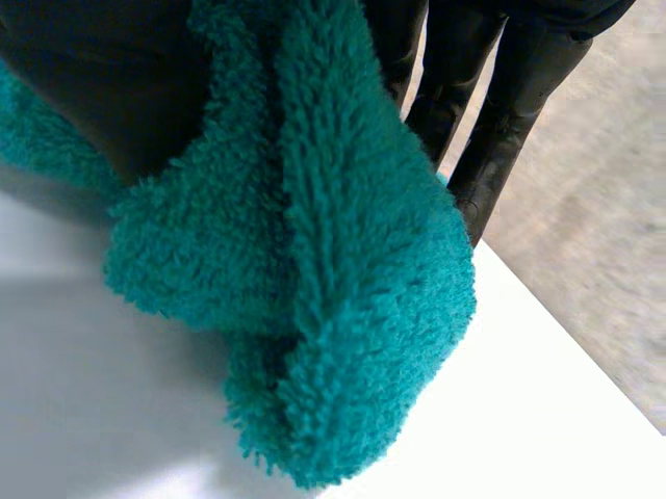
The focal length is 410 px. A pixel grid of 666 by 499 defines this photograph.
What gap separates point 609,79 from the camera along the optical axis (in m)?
0.51

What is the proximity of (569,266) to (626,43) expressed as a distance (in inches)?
11.17

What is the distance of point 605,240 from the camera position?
501mm

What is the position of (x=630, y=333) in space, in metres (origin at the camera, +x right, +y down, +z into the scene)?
(0.357, 0.103, 0.481)

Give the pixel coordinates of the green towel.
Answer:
(313, 282)

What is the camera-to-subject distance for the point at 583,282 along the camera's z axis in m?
0.51

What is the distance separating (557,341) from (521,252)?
0.473 feet

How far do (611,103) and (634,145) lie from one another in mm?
61

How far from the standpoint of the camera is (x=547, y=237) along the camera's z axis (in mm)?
538

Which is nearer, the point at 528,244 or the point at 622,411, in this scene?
the point at 622,411

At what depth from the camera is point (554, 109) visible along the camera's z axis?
21.37 inches

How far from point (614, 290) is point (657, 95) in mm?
237

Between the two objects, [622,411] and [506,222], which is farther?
[506,222]

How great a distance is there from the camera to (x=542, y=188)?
545mm

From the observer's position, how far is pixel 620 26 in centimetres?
50.4

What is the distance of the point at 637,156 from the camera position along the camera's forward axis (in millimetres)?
487

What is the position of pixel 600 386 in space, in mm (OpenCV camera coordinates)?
(295, 152, 441)
